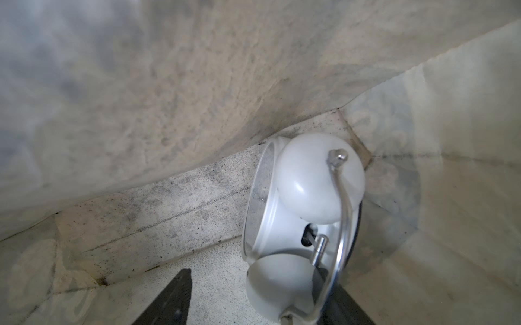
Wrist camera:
1. sideways offset the white alarm clock at [296, 213] vs gripper
A: right by 2.1 cm B: left by 2.1 cm
A
2. What's the approach distance from the fingertips to the white alarm clock at [296, 213]?
1.2 cm
